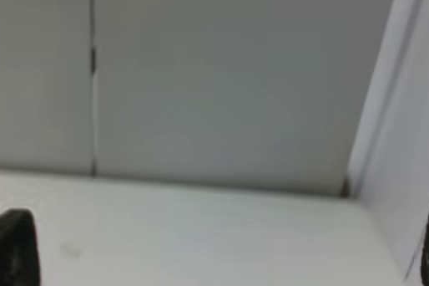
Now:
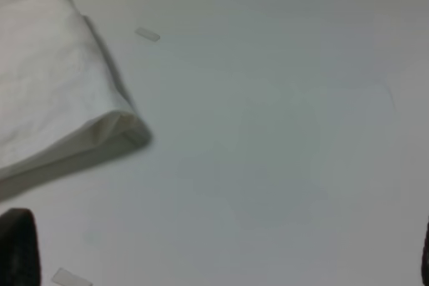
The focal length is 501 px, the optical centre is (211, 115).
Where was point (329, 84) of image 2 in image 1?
out of view
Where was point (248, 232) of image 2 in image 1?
out of view
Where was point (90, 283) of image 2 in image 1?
out of view
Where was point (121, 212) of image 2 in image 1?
out of view
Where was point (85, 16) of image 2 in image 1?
hidden
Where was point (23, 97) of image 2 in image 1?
out of view
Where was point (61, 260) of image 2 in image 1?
out of view
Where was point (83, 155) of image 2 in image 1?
out of view
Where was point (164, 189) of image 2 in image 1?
out of view
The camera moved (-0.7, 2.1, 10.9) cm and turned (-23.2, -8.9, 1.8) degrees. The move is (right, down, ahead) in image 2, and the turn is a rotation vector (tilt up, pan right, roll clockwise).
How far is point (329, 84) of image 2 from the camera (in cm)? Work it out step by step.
Match in image 1: out of view, so can't triangulate
Depth ≈ 47.6 cm
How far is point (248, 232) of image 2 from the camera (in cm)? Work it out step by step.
Match in image 1: out of view, so can't triangulate
Depth ≈ 36.0 cm
